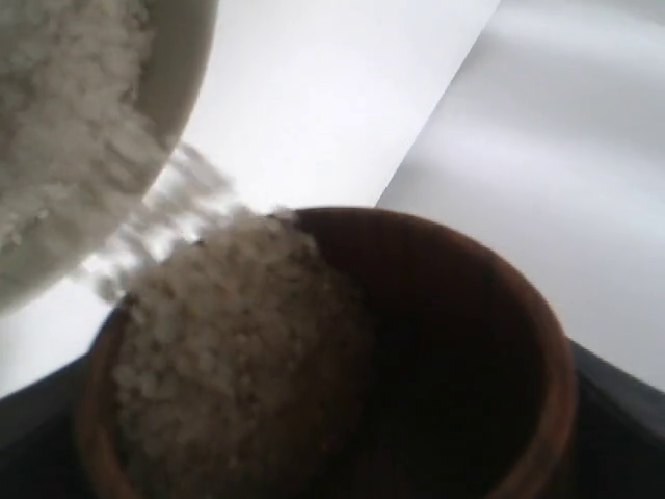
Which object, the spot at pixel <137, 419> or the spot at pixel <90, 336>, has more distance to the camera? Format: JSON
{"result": "spot at pixel <90, 336>"}
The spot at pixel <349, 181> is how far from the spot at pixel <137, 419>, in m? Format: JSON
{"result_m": 0.323}
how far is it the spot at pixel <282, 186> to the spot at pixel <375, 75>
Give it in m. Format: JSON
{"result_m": 0.106}
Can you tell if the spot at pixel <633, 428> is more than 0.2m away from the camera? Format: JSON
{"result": false}
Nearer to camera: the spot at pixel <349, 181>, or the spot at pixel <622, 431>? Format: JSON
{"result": "spot at pixel <622, 431>"}
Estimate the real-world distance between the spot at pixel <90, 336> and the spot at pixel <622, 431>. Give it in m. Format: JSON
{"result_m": 0.204}
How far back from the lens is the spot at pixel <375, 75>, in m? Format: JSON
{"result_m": 0.344}
